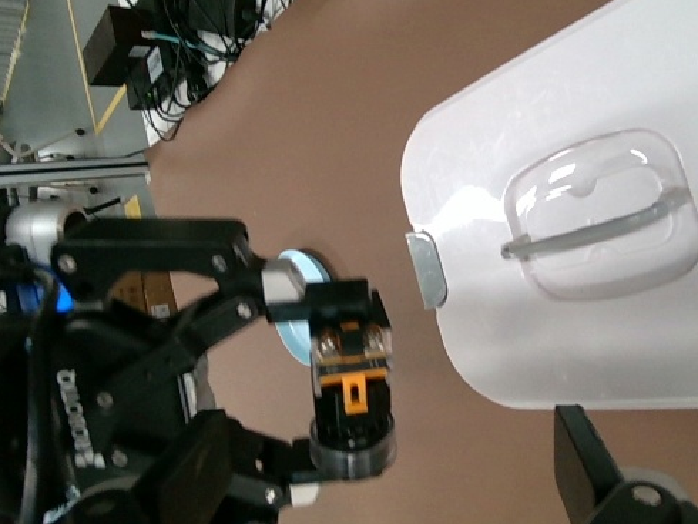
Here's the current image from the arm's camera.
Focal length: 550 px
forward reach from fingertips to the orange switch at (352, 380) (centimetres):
4
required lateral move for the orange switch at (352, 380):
left
